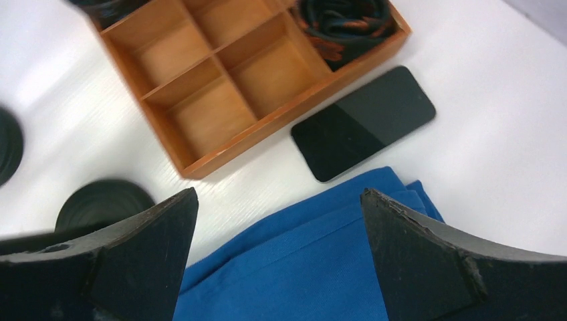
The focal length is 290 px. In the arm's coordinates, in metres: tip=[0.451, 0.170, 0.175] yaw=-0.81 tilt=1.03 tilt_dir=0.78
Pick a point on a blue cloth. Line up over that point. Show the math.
Blue cloth: pixel (290, 272)
Where the gripper would land: (286, 198)
Gap right in the image ~ 0.005 m
Gap up in the image ~ -0.071 m
Image right, in the arm's axes = (cos(yaw), sin(yaw)) = (cos(-0.81), sin(-0.81)) = (0.689, -0.724)
Image up, in the arm's axes = (-sin(yaw), cos(yaw)) = (0.724, 0.689)
Move = gap right * image right + gap up * image up = 0.005 * (0.689, -0.724) + (-0.071) * (0.724, 0.689) = (-0.048, -0.053) m
Target = tip + move = (0.451, 0.170) + (-0.048, -0.053) = (0.403, 0.117) m
Length of the move = sqrt((-0.048)**2 + (-0.053)**2) = 0.072 m
Already lined up (within 0.02 m)? 0.072 >= 0.02, so no
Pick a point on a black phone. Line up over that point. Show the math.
Black phone: pixel (382, 112)
Where the gripper would land: (286, 198)
Gap right in the image ~ 0.103 m
Gap up in the image ~ 0.090 m
Image right, in the arm's axes = (cos(yaw), sin(yaw)) = (cos(-0.81), sin(-0.81)) = (0.689, -0.724)
Image up, in the arm's axes = (-sin(yaw), cos(yaw)) = (0.724, 0.689)
Move = gap right * image right + gap up * image up = 0.103 * (0.689, -0.724) + 0.090 * (0.724, 0.689) = (0.136, -0.013) m
Target = tip + move = (0.451, 0.170) + (0.136, -0.013) = (0.587, 0.157) m
Length of the move = sqrt(0.136**2 + (-0.013)**2) = 0.137 m
Already lined up (within 0.02 m)? 0.137 >= 0.02, so no
